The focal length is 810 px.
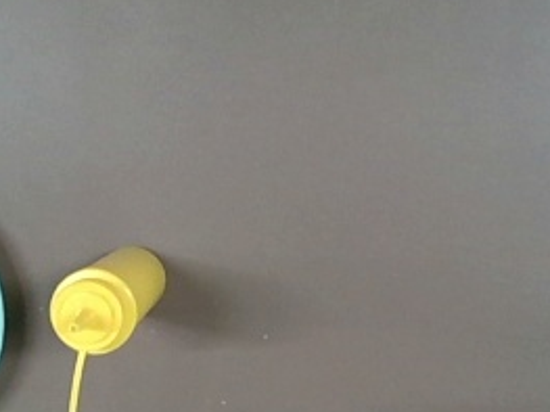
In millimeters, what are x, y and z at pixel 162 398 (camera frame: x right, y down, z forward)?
(-82, 140, 576)

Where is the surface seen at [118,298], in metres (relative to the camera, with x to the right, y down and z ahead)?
(-0.085, 0.050, 0.432)

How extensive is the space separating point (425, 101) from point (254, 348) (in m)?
0.21

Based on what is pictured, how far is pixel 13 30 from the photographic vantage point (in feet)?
1.84

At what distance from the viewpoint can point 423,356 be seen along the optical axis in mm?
573

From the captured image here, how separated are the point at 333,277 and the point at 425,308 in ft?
0.22

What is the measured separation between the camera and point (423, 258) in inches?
22.40

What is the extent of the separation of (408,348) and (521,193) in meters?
0.13

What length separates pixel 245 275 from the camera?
570 millimetres

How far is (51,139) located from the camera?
0.57 meters

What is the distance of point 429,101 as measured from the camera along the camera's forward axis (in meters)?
0.56

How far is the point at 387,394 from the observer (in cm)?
57.5

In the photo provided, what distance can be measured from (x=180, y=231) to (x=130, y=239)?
36 millimetres

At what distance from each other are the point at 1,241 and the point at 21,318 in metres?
0.06

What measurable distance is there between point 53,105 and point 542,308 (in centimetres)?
37.0

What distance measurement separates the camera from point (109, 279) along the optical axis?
1.444 feet

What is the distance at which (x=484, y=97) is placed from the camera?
0.56 meters

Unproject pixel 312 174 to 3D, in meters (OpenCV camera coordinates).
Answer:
(0.025, -0.021, 0.566)
